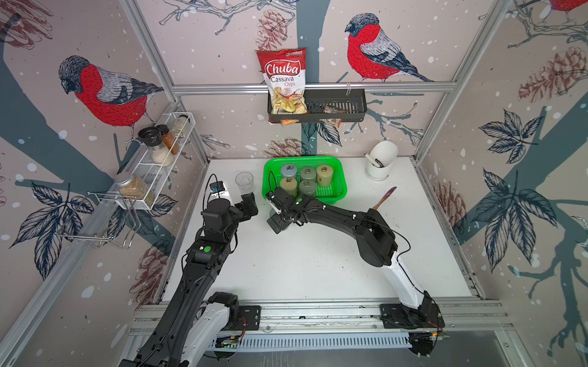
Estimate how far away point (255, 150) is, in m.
1.235
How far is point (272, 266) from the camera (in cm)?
85.8
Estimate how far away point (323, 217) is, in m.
0.626
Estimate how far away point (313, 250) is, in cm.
90.1
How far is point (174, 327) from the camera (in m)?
0.417
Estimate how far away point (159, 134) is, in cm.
70.8
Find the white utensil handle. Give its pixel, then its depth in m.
(374, 162), 1.061 m
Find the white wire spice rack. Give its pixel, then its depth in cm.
(139, 188), 62.3 cm
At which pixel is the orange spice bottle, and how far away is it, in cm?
(168, 138), 76.3 cm
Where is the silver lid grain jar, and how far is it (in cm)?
(135, 188), 61.1 cm
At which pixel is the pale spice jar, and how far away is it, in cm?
(179, 123), 87.5 cm
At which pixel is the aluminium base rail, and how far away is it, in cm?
(319, 316), 75.7 cm
